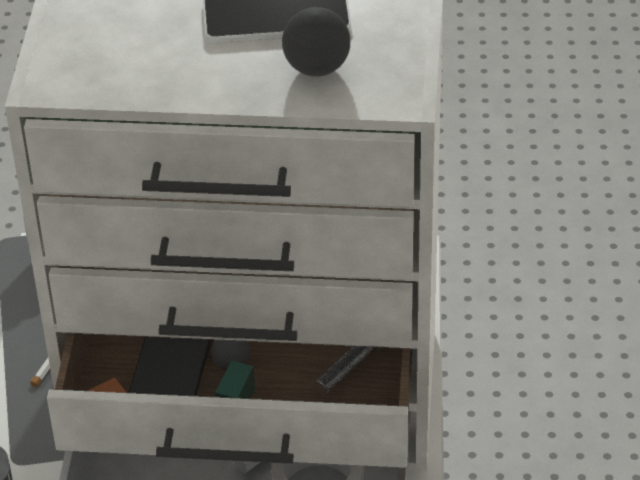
In camera coordinates, the spot at pixel column 52, row 34 has a depth of 2.06m.
The camera's distance to the ball at column 230, row 352 comes out to 2.25m.
The depth of the block at column 237, row 382 is 2.22m.
Relative to the camera, the spot at pixel column 0, row 355 sits at a depth of 2.46m.
